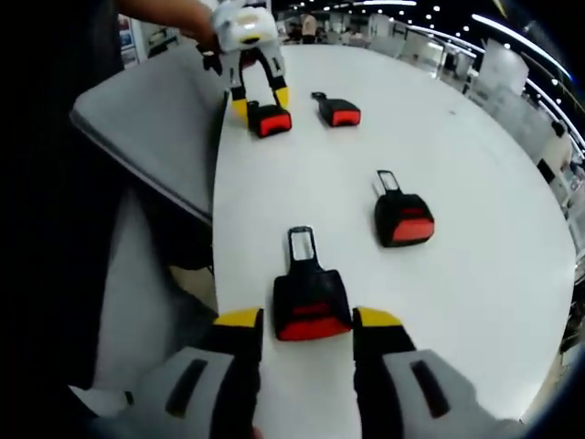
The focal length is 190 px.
If you measured from the camera, would pixel (441, 289) or pixel (301, 363) be closer? Reply in plain English.
Pretty sure it's pixel (301, 363).
Please report the distance between the lens and pixel (253, 291). Use mm. Reply in plain English.
It's 143 mm away.
Range to pixel (319, 251), in mm? Reply in plain English.
160 mm or so.
Camera-to-pixel (179, 194) range, in mm? Reply in plain English.
Roughly 161 mm.
distance camera pixel (306, 139)
Use mm. Reply in plain English.
Pixel (306, 139) sits about 246 mm away.
Does the gap between the lens and pixel (207, 127) exceed 170 mm? Write 1 for yes and 0 for no.
1
Between pixel (179, 194) and pixel (207, 127), how far is it, in mm? Reply in plain English.
Just about 182 mm.
